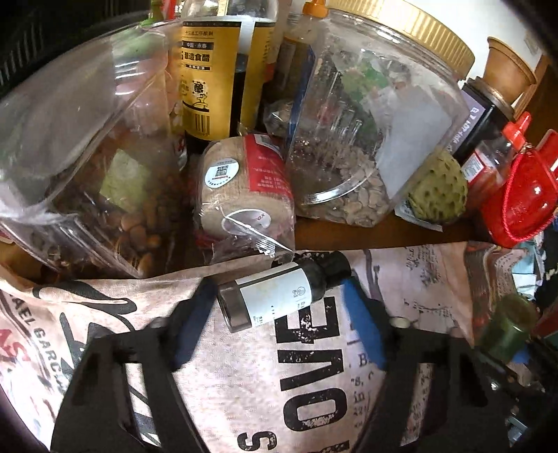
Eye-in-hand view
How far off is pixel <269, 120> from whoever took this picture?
about 8.0 inches
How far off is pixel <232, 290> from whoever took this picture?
about 4.1 inches
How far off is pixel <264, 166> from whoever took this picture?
about 4.7 inches
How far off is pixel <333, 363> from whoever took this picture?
about 4.5 inches
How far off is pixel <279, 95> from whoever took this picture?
about 9.4 inches
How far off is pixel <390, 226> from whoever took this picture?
about 7.3 inches
